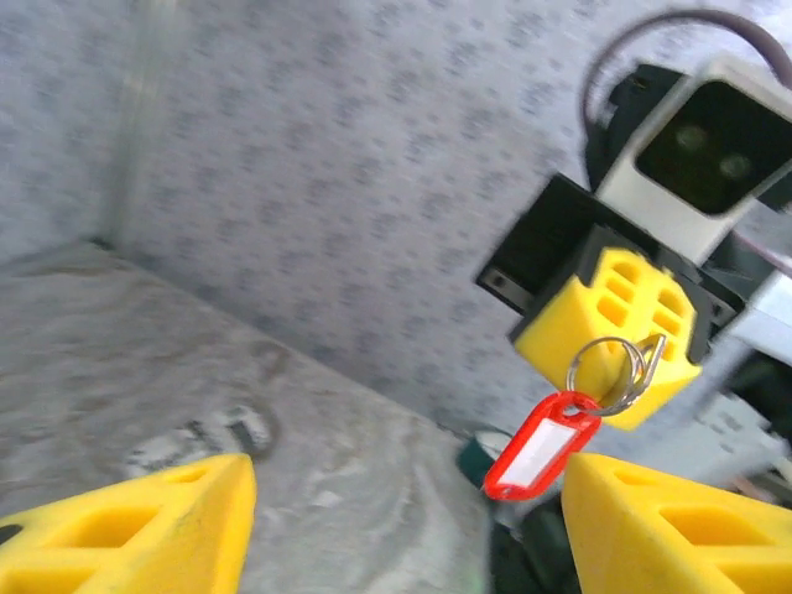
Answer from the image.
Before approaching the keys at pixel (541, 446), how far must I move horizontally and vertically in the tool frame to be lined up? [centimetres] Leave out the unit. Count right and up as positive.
(4.0, -3.1)
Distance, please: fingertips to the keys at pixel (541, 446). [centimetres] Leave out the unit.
6.6
